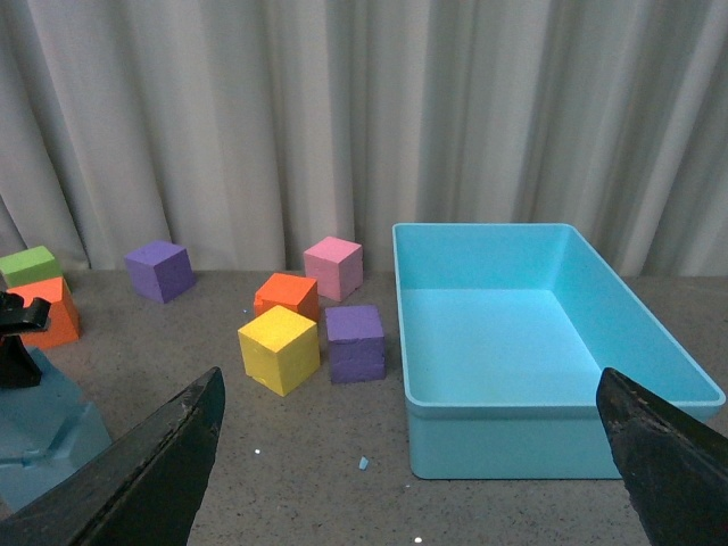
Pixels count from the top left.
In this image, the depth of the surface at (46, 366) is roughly 0.328 meters.
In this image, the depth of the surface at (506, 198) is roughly 0.652 meters.
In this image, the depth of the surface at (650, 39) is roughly 0.563 meters.
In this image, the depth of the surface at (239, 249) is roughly 0.687 meters.
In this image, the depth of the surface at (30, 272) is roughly 0.591 meters.
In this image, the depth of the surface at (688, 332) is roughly 0.570 meters.
